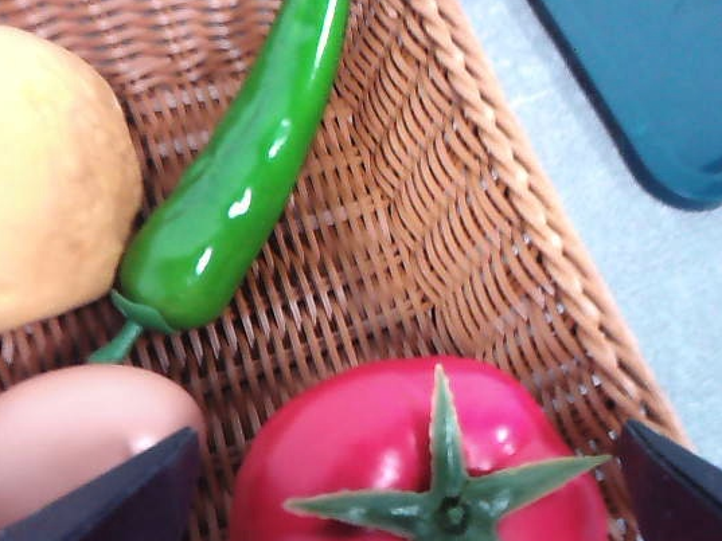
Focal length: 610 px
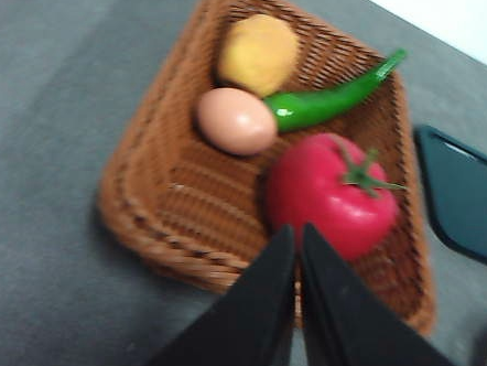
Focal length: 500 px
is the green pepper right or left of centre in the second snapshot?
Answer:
right
